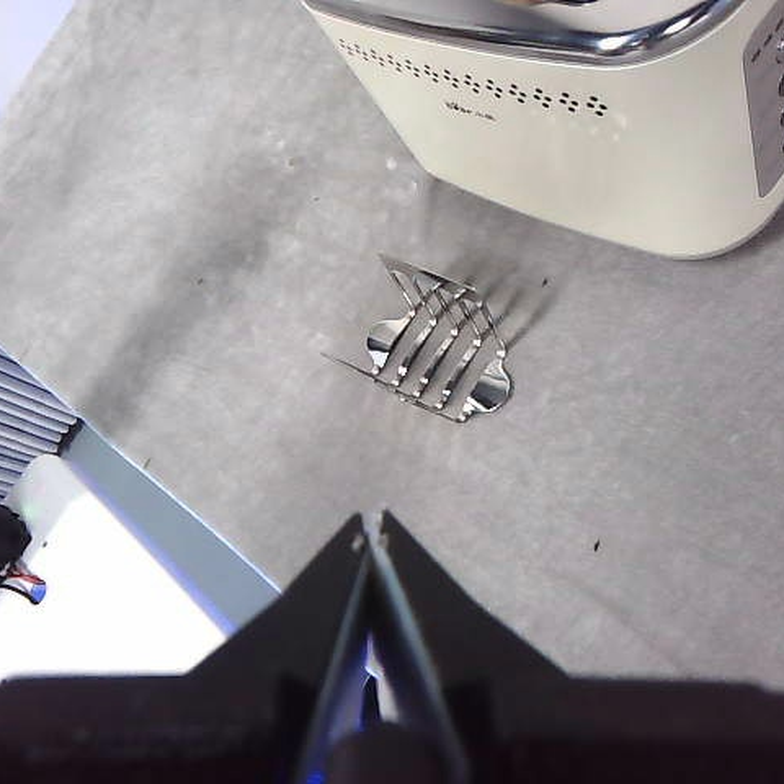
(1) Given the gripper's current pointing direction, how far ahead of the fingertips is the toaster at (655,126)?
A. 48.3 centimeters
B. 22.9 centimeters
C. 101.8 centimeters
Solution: B
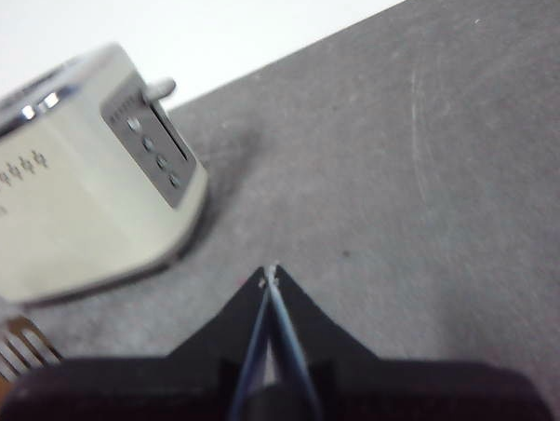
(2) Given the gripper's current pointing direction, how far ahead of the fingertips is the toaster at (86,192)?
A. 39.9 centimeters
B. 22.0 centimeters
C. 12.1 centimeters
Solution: B
